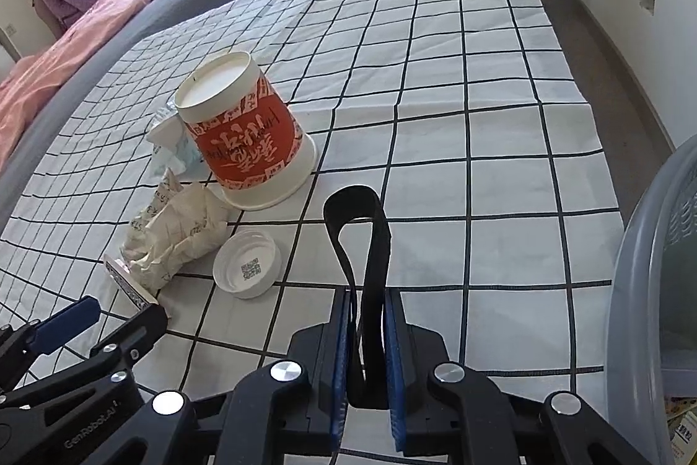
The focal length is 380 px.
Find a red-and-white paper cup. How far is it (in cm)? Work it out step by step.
Pixel: (254, 147)
Edges: (201, 154), (287, 107)
Apparent size = sqrt((287 - 201)**2 + (154 - 107)**2) = 98 px
Physical size ~ 5.8 cm
Distance = focal length * physical size / apparent size = 380 * 5.8 / 98 = 22.5 cm
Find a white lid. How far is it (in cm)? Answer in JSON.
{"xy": [247, 262], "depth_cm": 21.0}
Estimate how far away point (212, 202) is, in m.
0.22
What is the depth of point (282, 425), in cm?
6.5
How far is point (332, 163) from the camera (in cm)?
24.1
